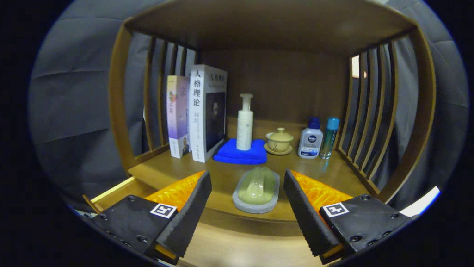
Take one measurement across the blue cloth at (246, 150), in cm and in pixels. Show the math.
Actual size: about 12.6 cm
Opposite edges: (218, 150), (266, 151)
Apparent size = sqrt((266 - 218)^2 + (151 - 150)^2) = 48 px
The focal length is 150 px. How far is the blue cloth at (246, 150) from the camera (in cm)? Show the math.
Depth = focal length * actual size / apparent size = 150 * 12.6 / 48 = 39.4 cm
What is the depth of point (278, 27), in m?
0.273
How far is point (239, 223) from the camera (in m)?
0.182
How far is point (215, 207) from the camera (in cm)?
20.2
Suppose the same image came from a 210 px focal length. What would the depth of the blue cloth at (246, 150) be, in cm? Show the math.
Depth = focal length * actual size / apparent size = 210 * 12.6 / 48 = 55.1 cm
